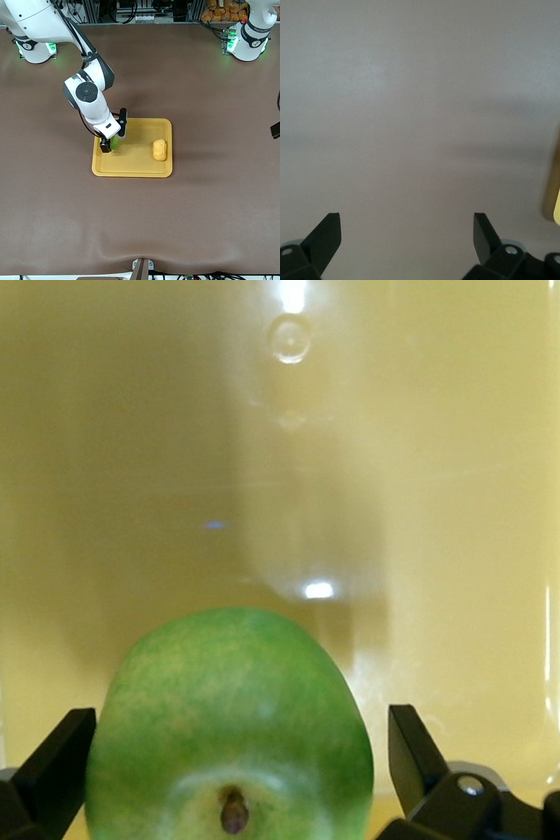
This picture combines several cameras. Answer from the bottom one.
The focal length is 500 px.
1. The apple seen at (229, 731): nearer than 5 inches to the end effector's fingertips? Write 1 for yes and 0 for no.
1
